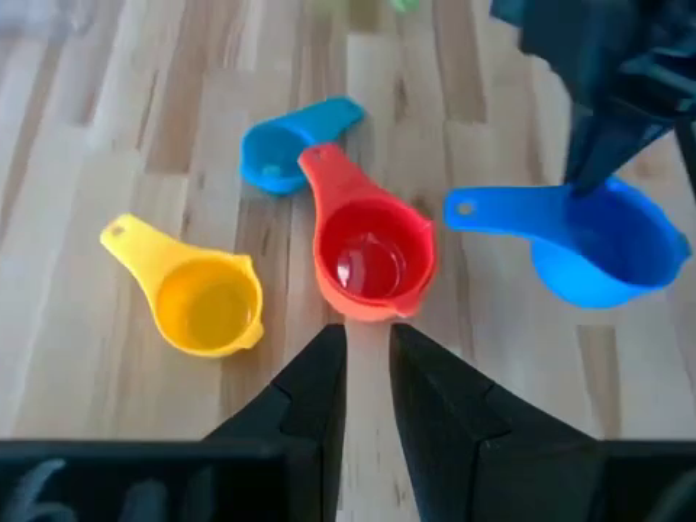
- Let me know the depth of pixel (50, 163).
- 383 millimetres
- Find out if pixel (405, 215) is farther than 200 millimetres from the camera
(Y/N)
- Y
- Give the depth of pixel (379, 166) relative to the camera.
- 415 millimetres
